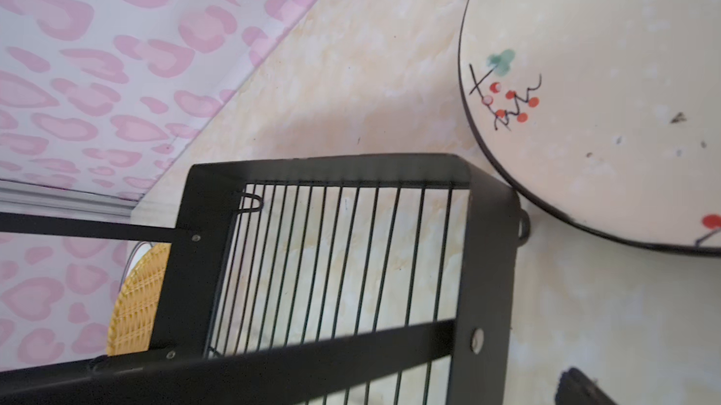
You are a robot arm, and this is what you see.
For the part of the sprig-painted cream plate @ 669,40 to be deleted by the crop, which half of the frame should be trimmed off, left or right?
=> Right.
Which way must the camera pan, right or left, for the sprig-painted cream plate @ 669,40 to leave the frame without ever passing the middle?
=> Left.
